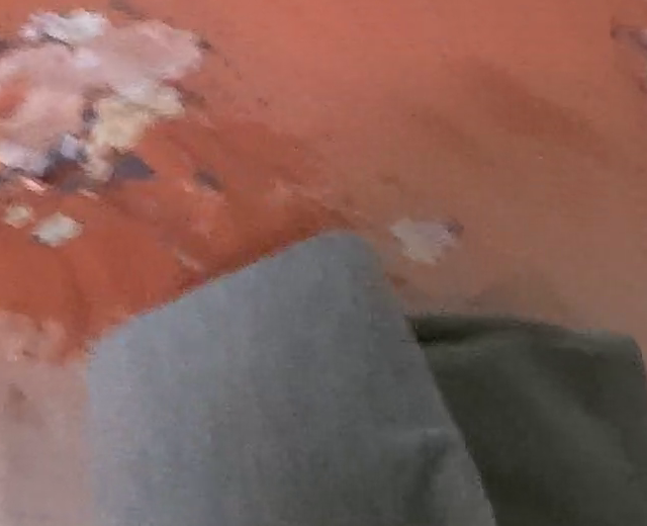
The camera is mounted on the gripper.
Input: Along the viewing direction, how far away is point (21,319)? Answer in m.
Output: 0.272 metres.
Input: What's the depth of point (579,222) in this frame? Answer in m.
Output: 0.313 metres.
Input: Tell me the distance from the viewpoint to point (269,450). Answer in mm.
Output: 153 millimetres.
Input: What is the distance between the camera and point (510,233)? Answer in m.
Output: 0.303 metres.
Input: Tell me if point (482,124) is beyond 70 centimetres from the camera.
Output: No.
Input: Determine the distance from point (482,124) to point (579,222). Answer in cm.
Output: 10.2 centimetres.
